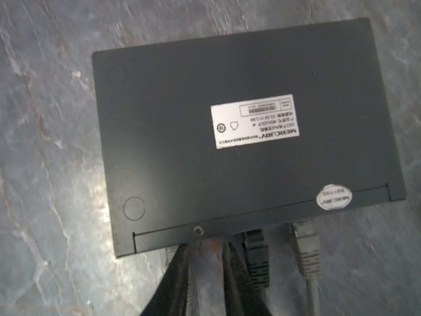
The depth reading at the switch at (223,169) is 9.5 centimeters.
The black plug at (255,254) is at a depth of 10.1 centimeters.
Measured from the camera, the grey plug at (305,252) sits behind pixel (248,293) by 4.3 centimeters.
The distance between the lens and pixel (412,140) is 13.1 centimeters.
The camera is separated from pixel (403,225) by 12.7 centimeters.
